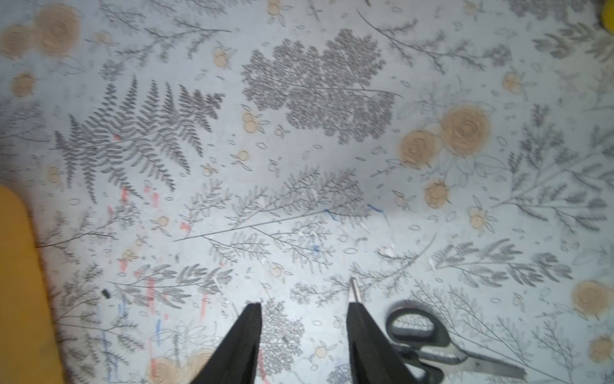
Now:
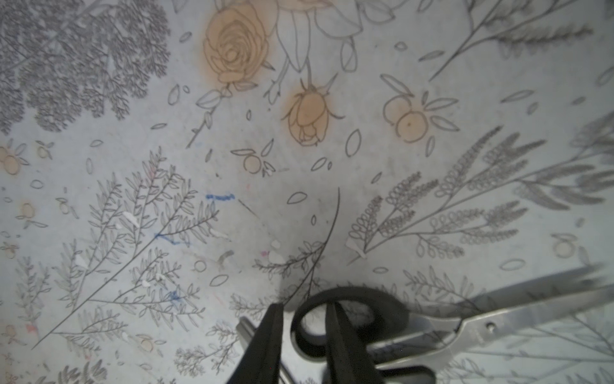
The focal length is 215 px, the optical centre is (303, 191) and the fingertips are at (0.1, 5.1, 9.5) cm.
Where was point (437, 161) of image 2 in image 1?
[482, 241]
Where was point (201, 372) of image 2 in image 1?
[306, 303]
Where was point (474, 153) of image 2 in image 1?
[496, 245]
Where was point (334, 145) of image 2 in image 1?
[442, 212]
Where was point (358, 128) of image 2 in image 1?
[456, 211]
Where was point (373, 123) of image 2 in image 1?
[462, 212]
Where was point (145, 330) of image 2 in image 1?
[282, 262]
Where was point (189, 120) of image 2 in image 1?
[378, 165]
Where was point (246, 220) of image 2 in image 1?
[383, 226]
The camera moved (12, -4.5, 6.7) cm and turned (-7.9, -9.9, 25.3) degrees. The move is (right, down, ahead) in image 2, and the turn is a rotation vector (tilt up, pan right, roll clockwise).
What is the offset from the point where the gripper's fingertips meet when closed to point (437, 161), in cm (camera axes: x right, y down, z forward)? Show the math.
Match in image 1: (482, 241)
Lens distortion: small
Without the rotation = (482, 241) rotated by (7.9, 9.9, -25.3) degrees = (555, 113)
Parallax in x = 555 - 437 = 118 px
Pixels from centre = 555 - 303 = 252 px
Depth = (focal length * move right - pixels from centre * move ahead) / parallax = (215 * 12 - 252 * 6.7) / 118 = (2580 - 1688.4) / 118 = 891.6 / 118 = 7.6 cm
Right of the camera = (x - centre x) * depth / focal length = (437 - 303) * 7.6 / 215 = 4.7 cm
Down from the camera = (y - centre y) * depth / focal length = (161 - 191) * 7.6 / 215 = -1.1 cm
Offset = (right, down, depth) - fingertips = (4.7, -1.1, 7.6) - (0.1, 5.1, 9.5) = (4.6, -6.2, -1.9) cm
Between the fingers? no
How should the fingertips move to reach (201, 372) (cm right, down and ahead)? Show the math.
Match in image 1: (306, 303)
Lens distortion: small
Without the rotation = (306, 303) rotated by (7.9, 9.9, -25.3) degrees = (382, 252)
Parallax in x = 382 - 201 = 181 px
Pixels from centre = 382 - 303 = 79 px
Depth = (focal length * move right - pixels from centre * move ahead) / parallax = (215 * 12 - 79 * 6.7) / 181 = (2580 - 529.3) / 181 = 2050.7 / 181 = 11.3 cm
Right of the camera: about -5.4 cm
Down from the camera: about 8.9 cm
Offset = (right, down, depth) - fingertips = (-5.4, 8.9, 11.3) - (0.1, 5.1, 9.5) = (-5.5, 3.8, 1.8) cm
Between the fingers? no
